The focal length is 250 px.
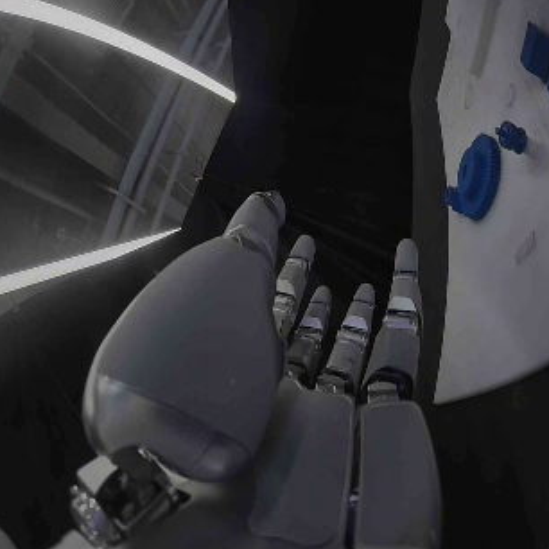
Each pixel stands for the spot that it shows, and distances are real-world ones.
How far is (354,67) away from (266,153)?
67.8 cm

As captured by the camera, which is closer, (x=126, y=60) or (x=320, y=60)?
(x=320, y=60)

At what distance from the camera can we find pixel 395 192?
1.17 meters

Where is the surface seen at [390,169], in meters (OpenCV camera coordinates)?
(0.614, -0.407, 1.157)

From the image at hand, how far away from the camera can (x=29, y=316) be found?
0.58 metres

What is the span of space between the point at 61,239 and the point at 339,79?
2.58 m

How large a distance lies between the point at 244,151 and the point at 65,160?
1.64 m

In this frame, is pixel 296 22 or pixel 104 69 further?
pixel 104 69

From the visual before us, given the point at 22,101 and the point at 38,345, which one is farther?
the point at 22,101

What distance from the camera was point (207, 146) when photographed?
3.08m

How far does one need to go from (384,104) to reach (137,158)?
91.99 inches

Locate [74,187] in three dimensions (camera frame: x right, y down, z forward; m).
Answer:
(-1.838, -0.600, 1.682)

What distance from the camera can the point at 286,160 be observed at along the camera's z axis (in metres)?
1.39

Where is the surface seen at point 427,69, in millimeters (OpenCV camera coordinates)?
(330, -308, 375)

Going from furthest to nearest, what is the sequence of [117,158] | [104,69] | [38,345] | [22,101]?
1. [117,158]
2. [104,69]
3. [22,101]
4. [38,345]

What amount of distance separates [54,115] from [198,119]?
5.839 feet

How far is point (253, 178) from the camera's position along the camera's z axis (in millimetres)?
1424

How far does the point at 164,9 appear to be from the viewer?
1.63m

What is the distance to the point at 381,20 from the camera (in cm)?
87.2

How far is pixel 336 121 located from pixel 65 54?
6.954ft

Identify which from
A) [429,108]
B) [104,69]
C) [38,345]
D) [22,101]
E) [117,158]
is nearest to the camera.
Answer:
[429,108]

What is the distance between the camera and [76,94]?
1354 mm

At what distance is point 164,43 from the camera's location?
5.928 ft
